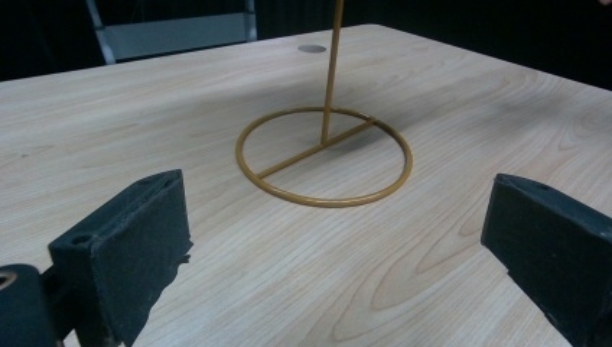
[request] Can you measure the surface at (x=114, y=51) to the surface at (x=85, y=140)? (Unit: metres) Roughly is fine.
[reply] 1.44m.
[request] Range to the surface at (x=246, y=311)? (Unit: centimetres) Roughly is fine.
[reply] 16cm.
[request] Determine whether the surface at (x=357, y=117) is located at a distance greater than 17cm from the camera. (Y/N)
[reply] Y.
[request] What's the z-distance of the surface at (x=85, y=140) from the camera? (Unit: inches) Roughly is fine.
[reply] 11in.
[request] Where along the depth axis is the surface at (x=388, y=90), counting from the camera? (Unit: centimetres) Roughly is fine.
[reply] 40cm.
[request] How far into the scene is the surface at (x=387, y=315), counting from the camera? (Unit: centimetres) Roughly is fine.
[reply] 16cm.
